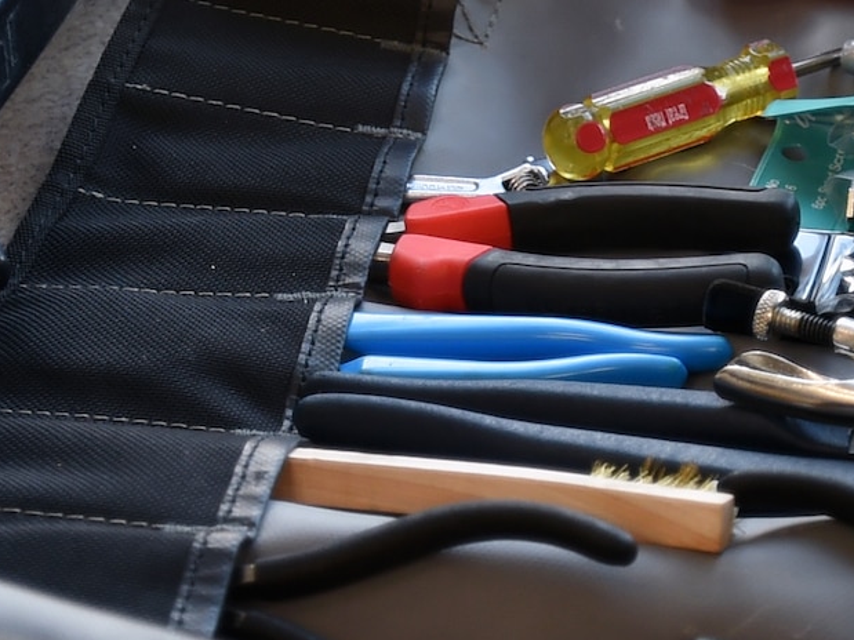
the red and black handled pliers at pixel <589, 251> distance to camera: 73 cm.
